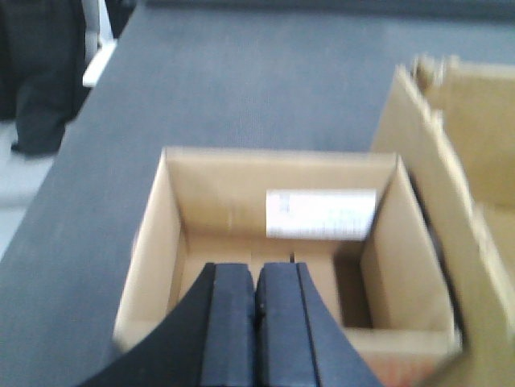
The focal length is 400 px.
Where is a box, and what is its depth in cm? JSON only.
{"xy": [381, 281], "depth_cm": 33.4}
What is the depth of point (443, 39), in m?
0.80
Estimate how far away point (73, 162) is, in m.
0.53
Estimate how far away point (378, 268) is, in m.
0.34
